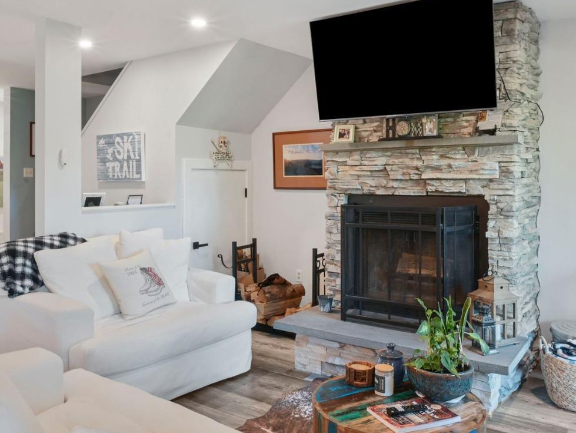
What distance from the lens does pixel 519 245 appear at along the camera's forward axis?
346cm

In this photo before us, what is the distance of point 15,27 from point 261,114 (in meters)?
2.33

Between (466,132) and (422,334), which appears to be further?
(466,132)

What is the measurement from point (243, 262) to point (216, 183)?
791 mm

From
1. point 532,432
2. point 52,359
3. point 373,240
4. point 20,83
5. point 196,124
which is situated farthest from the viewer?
point 20,83

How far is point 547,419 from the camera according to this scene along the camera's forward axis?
3.06 m

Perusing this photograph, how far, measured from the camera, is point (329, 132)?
4.75 metres

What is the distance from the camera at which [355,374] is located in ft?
7.68

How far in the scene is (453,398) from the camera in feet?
7.14

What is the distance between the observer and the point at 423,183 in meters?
3.56

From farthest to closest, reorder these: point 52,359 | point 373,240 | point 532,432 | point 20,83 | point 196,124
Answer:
1. point 20,83
2. point 196,124
3. point 373,240
4. point 532,432
5. point 52,359

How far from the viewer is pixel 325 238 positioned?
439 centimetres

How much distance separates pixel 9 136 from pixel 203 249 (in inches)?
108

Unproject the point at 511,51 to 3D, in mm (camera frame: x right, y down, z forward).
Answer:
(1364, -1018, 3308)

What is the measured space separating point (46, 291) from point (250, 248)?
2.39 m

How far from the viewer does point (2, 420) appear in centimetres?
112

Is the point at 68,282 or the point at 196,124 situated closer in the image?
the point at 68,282

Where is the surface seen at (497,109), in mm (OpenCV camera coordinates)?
(1266, -655, 3297)

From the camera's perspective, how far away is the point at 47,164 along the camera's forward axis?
347 centimetres

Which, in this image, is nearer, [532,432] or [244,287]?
[532,432]

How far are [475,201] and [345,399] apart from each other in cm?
188

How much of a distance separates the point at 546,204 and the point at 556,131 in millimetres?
511

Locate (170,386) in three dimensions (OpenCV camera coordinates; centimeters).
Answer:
(-68, 96, 301)
